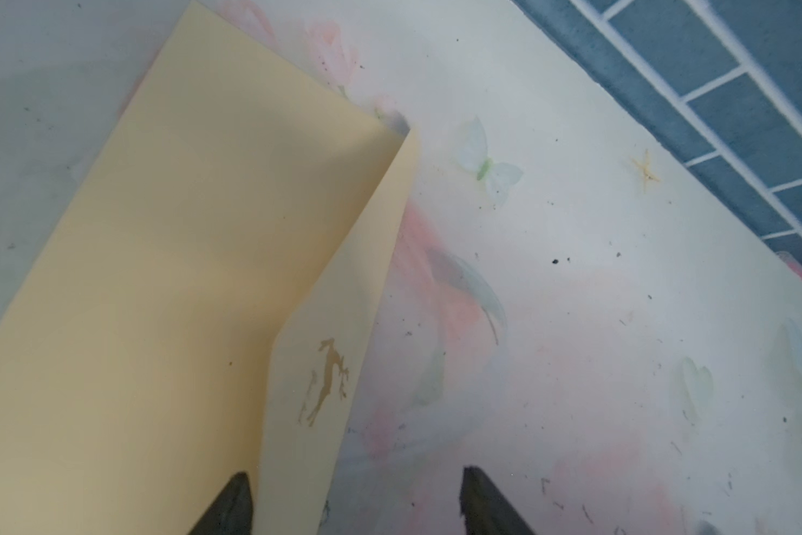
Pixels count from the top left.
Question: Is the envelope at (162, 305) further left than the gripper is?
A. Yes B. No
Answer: A. Yes

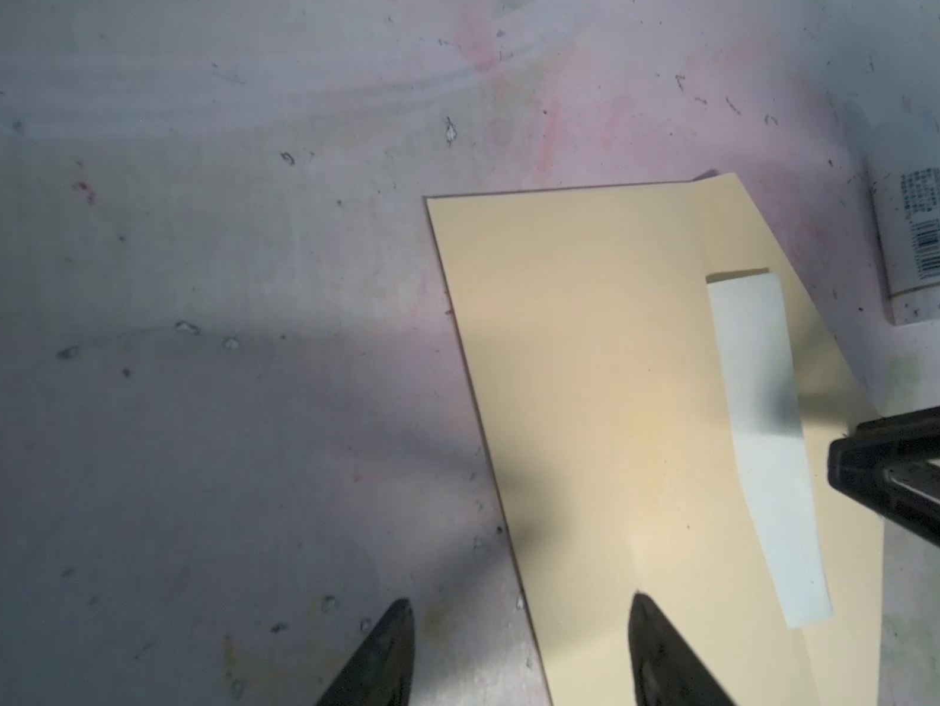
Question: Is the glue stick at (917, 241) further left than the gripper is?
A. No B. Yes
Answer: A. No

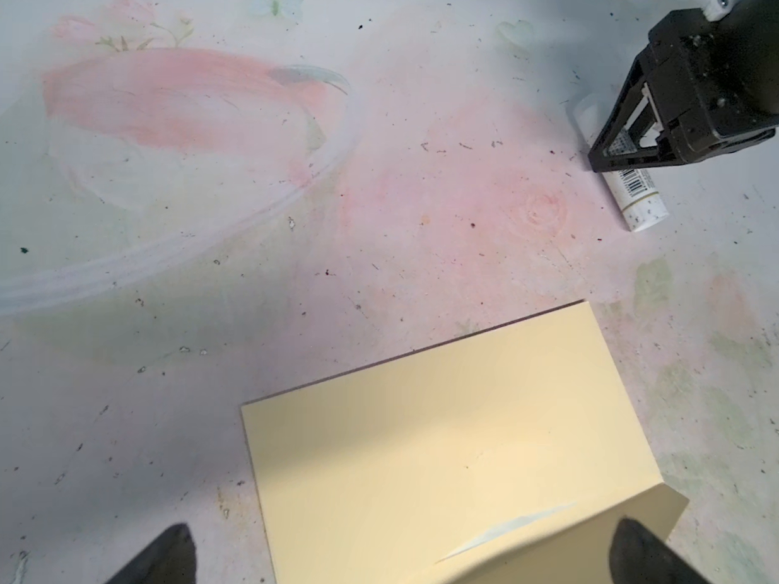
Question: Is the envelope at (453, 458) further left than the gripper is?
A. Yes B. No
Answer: B. No

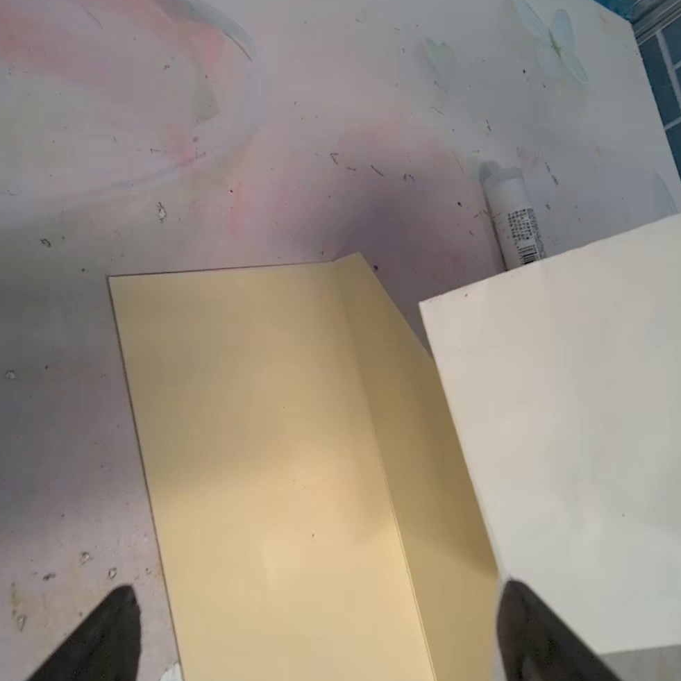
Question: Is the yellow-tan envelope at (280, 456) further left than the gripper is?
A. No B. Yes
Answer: B. Yes

